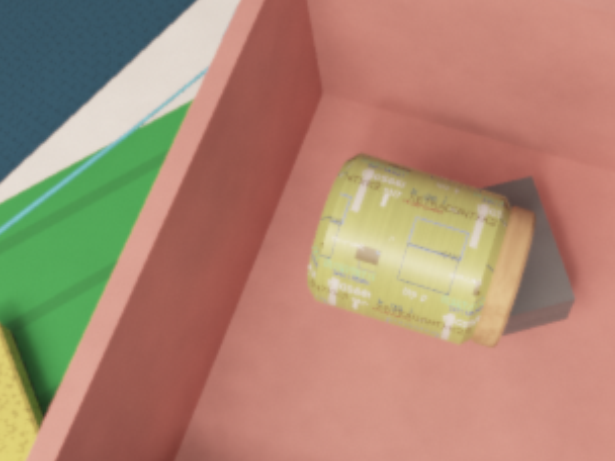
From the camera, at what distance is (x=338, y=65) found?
660 millimetres

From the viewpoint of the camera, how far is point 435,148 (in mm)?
674

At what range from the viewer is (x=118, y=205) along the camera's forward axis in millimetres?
685

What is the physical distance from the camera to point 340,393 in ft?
2.004

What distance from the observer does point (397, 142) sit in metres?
0.680

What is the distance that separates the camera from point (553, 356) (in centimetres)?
60.4
